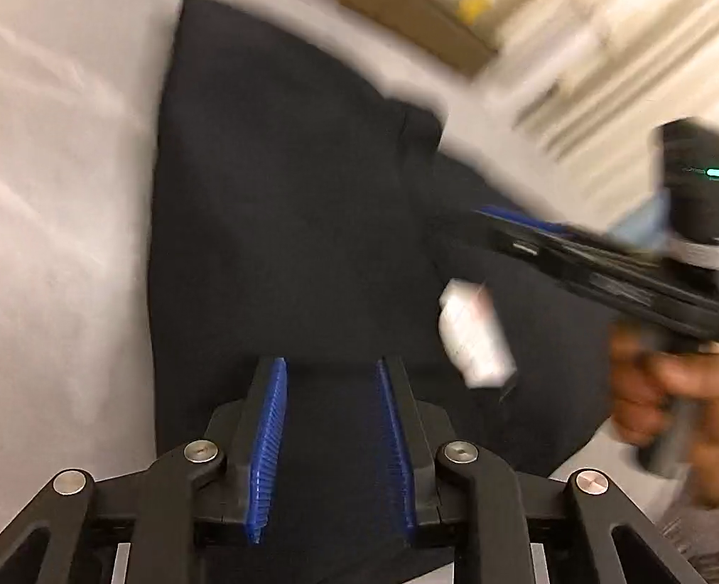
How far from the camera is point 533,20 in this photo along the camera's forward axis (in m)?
1.80

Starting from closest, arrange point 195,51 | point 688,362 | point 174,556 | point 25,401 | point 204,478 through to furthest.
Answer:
point 174,556, point 204,478, point 25,401, point 688,362, point 195,51

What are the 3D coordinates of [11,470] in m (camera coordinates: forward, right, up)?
(0.112, -0.122, -0.068)

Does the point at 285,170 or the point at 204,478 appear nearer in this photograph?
the point at 204,478

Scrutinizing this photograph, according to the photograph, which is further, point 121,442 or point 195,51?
point 195,51

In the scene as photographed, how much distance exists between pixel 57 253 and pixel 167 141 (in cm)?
9.0

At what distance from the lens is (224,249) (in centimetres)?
20.1

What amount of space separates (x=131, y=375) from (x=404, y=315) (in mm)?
159

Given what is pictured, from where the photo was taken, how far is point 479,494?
73 mm

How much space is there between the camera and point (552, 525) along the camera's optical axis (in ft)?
0.24

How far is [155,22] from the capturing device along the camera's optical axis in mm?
241

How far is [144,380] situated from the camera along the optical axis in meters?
0.16

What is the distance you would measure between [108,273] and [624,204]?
8.425 feet

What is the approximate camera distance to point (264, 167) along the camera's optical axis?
0.795ft

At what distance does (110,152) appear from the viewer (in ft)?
0.61

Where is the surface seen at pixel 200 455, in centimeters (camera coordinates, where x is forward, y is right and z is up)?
(8.0, -3.1, -3.3)

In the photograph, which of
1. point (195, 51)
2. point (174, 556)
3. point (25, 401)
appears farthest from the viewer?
point (195, 51)

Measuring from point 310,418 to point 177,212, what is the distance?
11.6cm

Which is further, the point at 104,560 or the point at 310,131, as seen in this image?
the point at 310,131

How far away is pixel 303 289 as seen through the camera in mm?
223

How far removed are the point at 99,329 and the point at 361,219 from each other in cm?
17.3

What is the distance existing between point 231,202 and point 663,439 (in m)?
0.28

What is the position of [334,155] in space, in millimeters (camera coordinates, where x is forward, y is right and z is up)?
(289, -16, 92)
